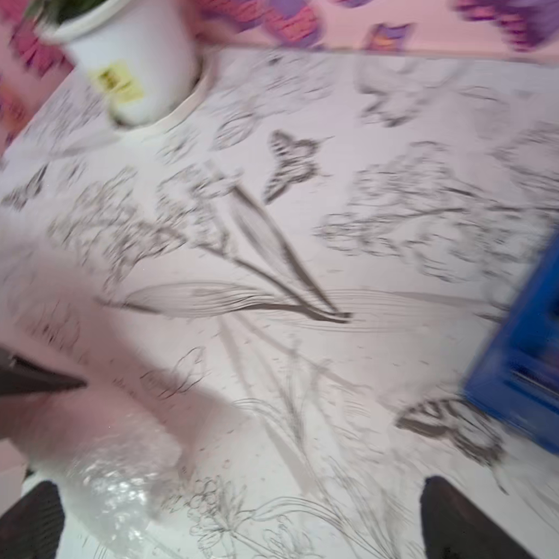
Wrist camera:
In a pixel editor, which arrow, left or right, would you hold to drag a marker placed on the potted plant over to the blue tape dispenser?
Right.
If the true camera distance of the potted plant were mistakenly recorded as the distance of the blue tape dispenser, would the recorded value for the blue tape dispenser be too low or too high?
Too high.
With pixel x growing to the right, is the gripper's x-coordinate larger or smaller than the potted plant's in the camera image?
Larger.
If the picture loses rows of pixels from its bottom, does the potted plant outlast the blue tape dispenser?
Yes.
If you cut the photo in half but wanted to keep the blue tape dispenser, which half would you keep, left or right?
Right.
